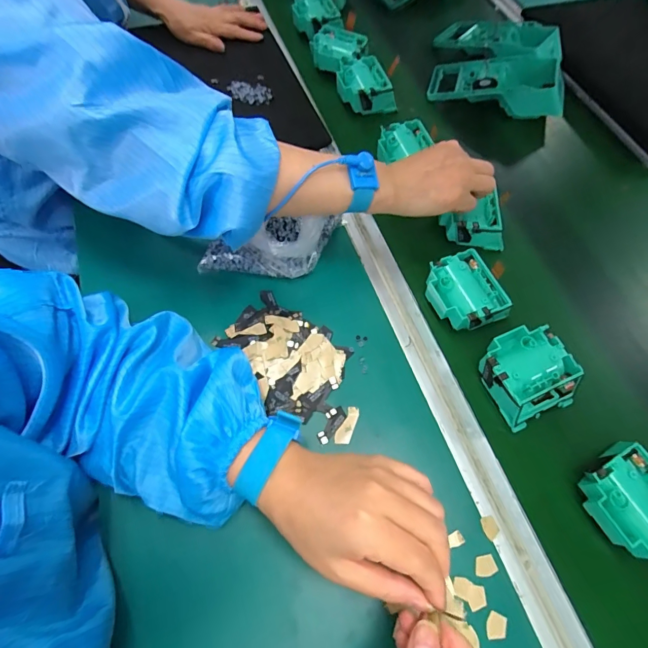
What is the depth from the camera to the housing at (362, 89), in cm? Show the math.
Opposite edges: (336, 86), (392, 86)
Physical size across the view ≈ 8.2 cm
Size in the image = 392 - 336 = 56 px
Focal length ≈ 400 px
Distance = focal length · physical size / size in the image = 400 · 8.2 / 56 = 58.6 cm
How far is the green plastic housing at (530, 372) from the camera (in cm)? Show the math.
Opposite edges: (516, 327), (565, 407)
Physical size across the view ≈ 8.9 cm
Size in the image = √((565 - 516)² + (407 - 327)²) = 94 px
Distance = focal length · physical size / size in the image = 400 · 8.9 / 94 = 37.9 cm
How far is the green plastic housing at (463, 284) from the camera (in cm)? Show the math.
Opposite edges: (441, 258), (486, 324)
Physical size across the view ≈ 8.4 cm
Size in the image = √((486 - 441)² + (324 - 258)²) = 80 px
Distance = focal length · physical size / size in the image = 400 · 8.4 / 80 = 42.0 cm
